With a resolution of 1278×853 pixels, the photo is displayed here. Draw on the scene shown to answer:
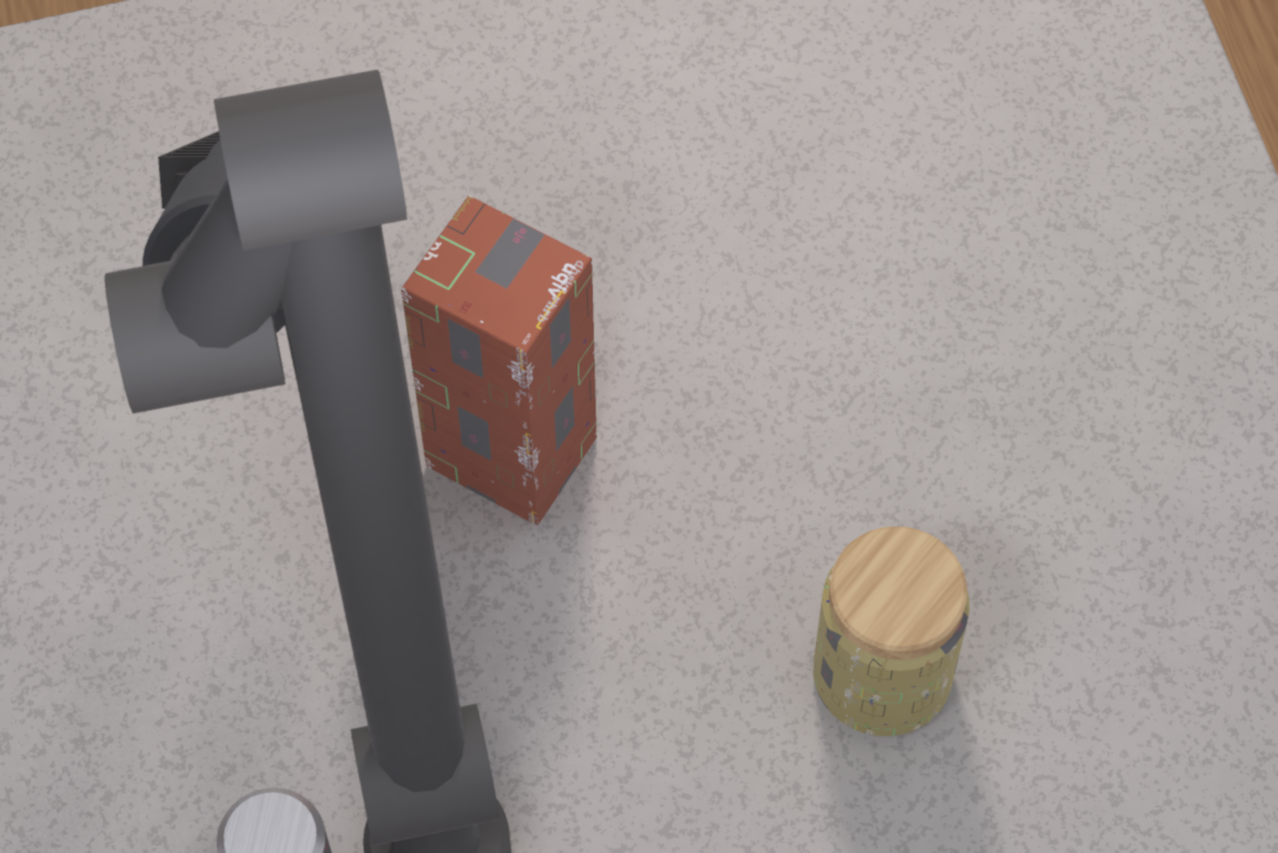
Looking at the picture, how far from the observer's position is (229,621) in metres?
1.644

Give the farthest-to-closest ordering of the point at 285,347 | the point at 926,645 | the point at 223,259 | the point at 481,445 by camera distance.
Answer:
the point at 285,347
the point at 481,445
the point at 926,645
the point at 223,259

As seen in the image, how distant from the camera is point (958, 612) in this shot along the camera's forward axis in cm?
151.8

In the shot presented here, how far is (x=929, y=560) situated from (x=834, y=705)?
0.115m

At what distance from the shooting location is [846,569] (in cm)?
152.9

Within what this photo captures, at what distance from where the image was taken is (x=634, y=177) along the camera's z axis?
69.96 inches

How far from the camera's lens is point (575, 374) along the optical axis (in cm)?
159.2

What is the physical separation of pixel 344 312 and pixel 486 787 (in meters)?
0.355

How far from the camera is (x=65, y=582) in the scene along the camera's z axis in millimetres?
1654

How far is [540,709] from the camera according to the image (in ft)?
5.314

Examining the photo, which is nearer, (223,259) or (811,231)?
(223,259)

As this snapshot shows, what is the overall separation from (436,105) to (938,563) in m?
0.469

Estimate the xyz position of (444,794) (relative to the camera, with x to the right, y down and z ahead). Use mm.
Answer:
(-94, 179, 1442)

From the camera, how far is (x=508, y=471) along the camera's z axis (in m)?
1.628

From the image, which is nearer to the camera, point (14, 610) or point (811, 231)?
point (14, 610)

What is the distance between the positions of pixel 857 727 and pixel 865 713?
2.3cm

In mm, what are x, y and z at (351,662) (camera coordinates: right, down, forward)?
(-158, 130, 1632)
